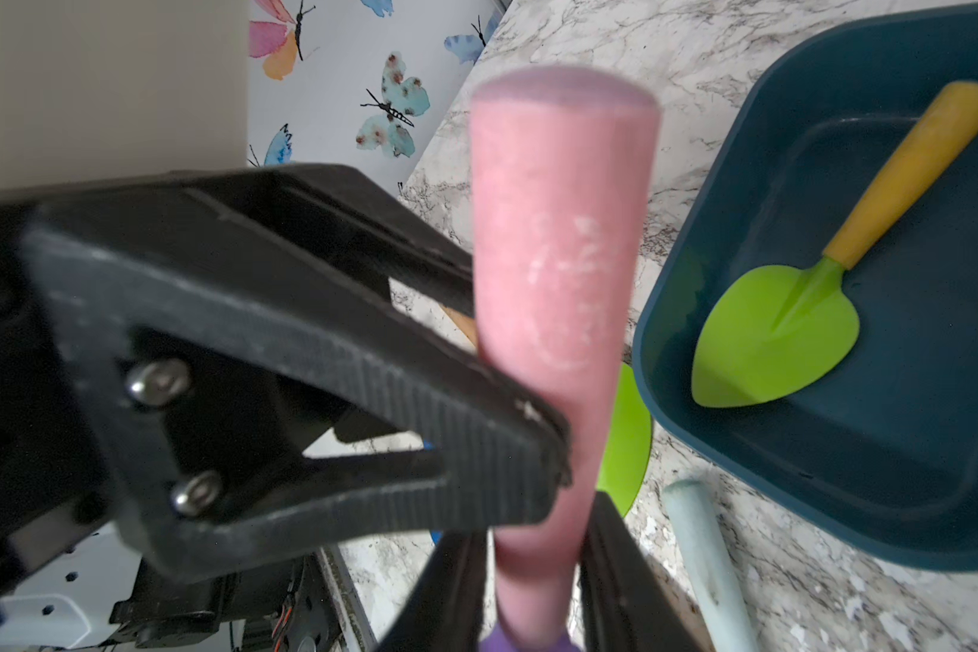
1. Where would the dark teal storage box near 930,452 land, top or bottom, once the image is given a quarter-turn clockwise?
Bottom.
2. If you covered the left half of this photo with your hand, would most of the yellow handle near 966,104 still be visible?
Yes.
